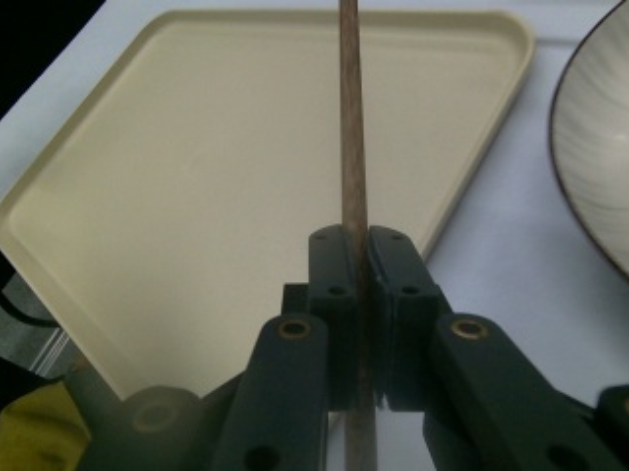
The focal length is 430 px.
| chopstick position in the image | 350,128 |
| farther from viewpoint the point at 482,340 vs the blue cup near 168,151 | not in the image |
| depth at the point at 614,360 | 0.141m |
